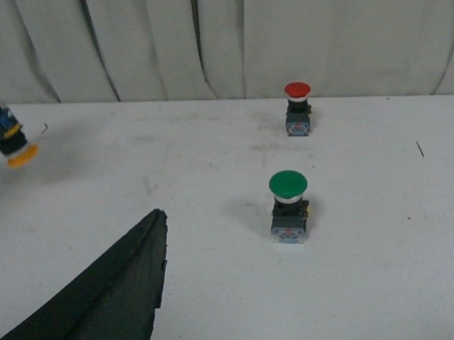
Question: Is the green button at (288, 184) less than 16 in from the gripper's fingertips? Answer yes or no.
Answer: yes

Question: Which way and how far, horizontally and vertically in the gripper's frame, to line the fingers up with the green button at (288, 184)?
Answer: left: 0.1 in and down: 7.2 in

